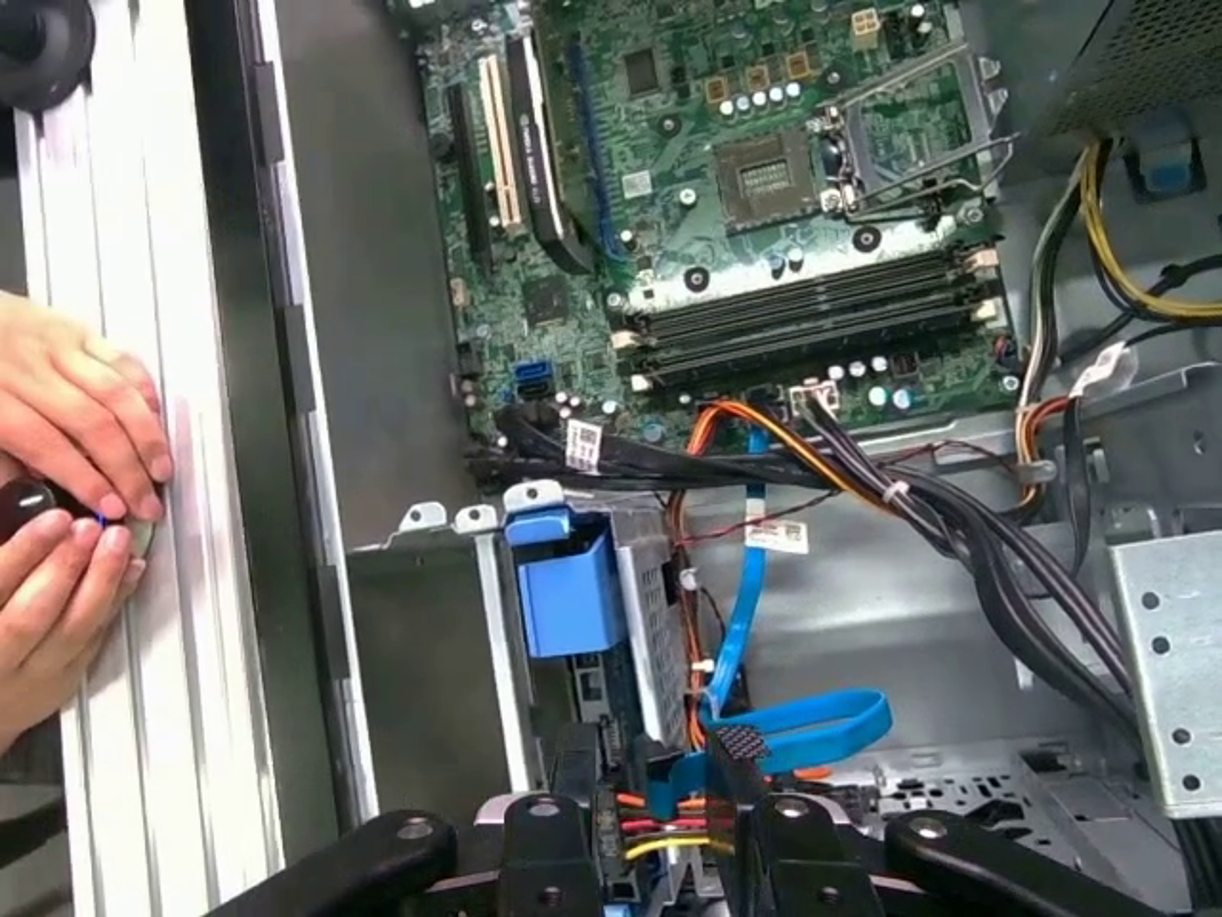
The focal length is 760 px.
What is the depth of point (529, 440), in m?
0.299
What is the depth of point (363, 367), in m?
0.283
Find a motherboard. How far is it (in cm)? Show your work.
Position in the image: (707, 199)
Opposite edges: (444, 230), (989, 206)
Apparent size = sqrt((989 - 444)^2 + (230 - 206)^2) = 546 px
Actual size ≈ 25.2 cm
Depth = focal length * actual size / apparent size = 760 * 25.2 / 546 = 35.1 cm
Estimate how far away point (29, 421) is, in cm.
39.9
